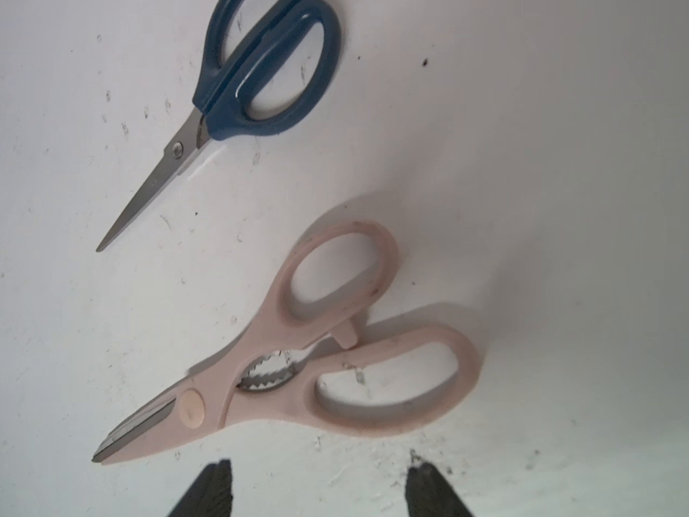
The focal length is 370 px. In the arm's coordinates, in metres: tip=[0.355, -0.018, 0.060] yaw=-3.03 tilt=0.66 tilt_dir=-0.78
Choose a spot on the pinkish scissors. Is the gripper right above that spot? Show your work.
Pinkish scissors: at (202, 403)
Going straight down, the gripper lands at: (372, 420)
Gap right in the image ≈ -0.084 m
Gap up in the image ≈ -0.006 m (as if seen from straight overhead; perspective puts the point's pixel above the landing spot)
Image right, in the arm's axes = (cos(yaw), sin(yaw)) = (cos(-3.03), sin(-3.03)) = (-0.994, -0.111)
Image up, in the arm's axes = (-sin(yaw), cos(yaw)) = (0.111, -0.994)
Move = gap right · image right + gap up · image up = -0.084 · (-0.994, -0.111) + (-0.006) · (0.111, -0.994) = (0.083, 0.015) m
New position = tip + move = (0.355, -0.018) + (0.083, 0.015) = (0.438, -0.003) m
Distance to move = √(0.083² + 0.015²) = 0.084 m
Lined up (within 0.02 m)? 0.084 ≥ 0.02, so no
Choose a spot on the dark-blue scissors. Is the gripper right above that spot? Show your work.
Dark-blue scissors: at (232, 79)
Going straight down, the gripper lands at: (372, 420)
Gap right in the image ≈ -0.058 m
Gap up in the image ≈ 0.130 m
Image right, in the arm's axes = (cos(yaw), sin(yaw)) = (cos(-3.03), sin(-3.03)) = (-0.994, -0.111)
Image up, in the arm's axes = (-sin(yaw), cos(yaw)) = (0.111, -0.994)
Move = gap right · image right + gap up · image up = -0.058 · (-0.994, -0.111) + 0.130 · (0.111, -0.994) = (0.072, -0.123) m
New position = tip + move = (0.355, -0.018) + (0.072, -0.123) = (0.427, -0.141) m
Distance to move = √(0.072² + (-0.123)²) = 0.143 m
Lined up (within 0.02 m)? 0.143 ≥ 0.02, so no
